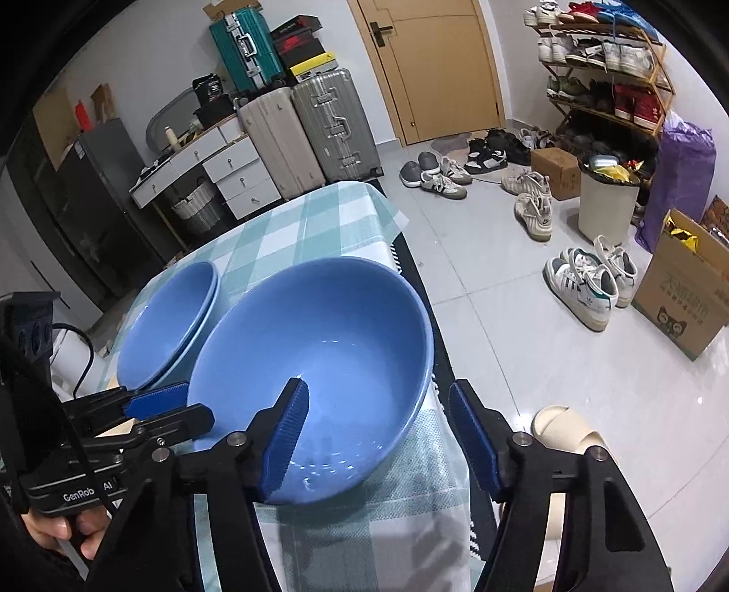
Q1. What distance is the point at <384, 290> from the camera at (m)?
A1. It's 0.208 m away.

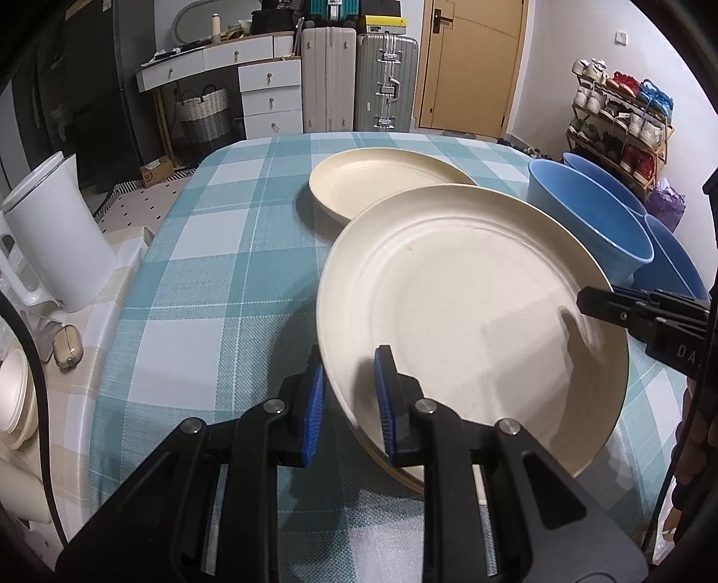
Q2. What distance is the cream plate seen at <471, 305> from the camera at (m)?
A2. It's 0.177 m away.

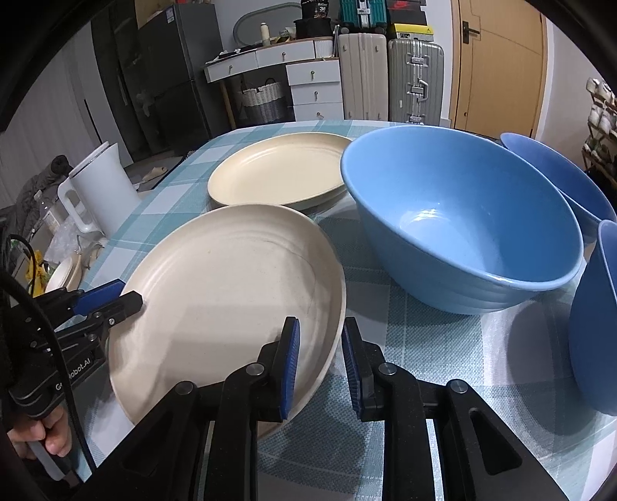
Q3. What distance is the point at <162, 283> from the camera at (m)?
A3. It's 0.183 m away.

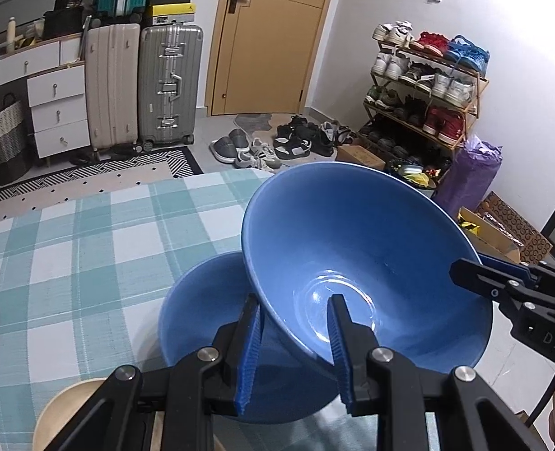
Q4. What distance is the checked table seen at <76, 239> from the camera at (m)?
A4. It's 0.447 m away.

